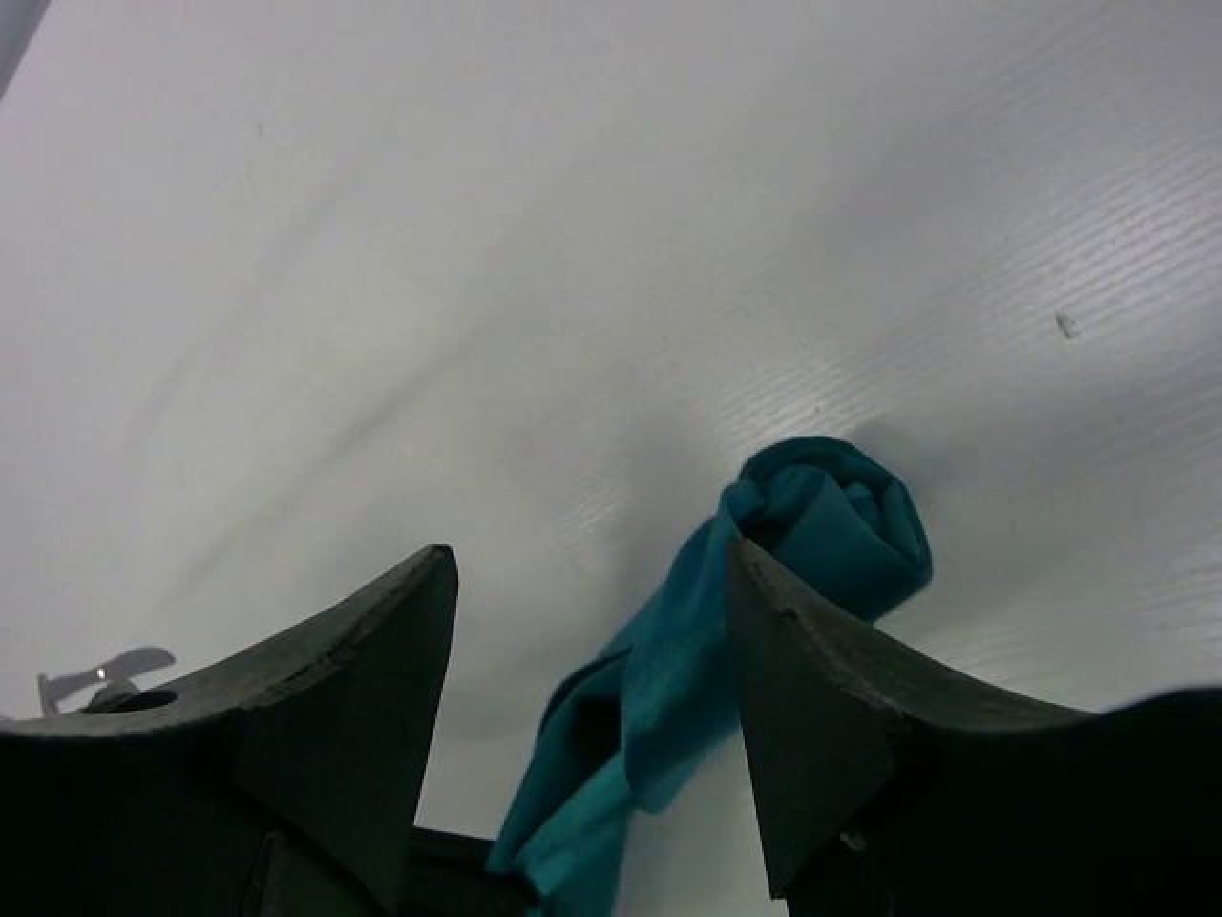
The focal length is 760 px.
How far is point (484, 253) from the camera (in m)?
0.303
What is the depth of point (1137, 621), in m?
0.200
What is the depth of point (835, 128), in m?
0.228
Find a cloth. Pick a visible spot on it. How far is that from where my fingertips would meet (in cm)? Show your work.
Where the fingertips would meet: at (588, 561), depth ≈ 14.9 cm
Cloth: at (638, 715), depth ≈ 17.0 cm
Ahead = object depth - fingertip depth = 17.0 - 14.9 = 2.1 cm
Right of the fingertips ≈ 1.1 cm
Down from the fingertips ≈ 3.7 cm
Total distance = sqrt(ahead^2 + right^2 + down^2) = sqrt(2.1^2 + 1.1^2 + 3.7^2) = 4.4 cm
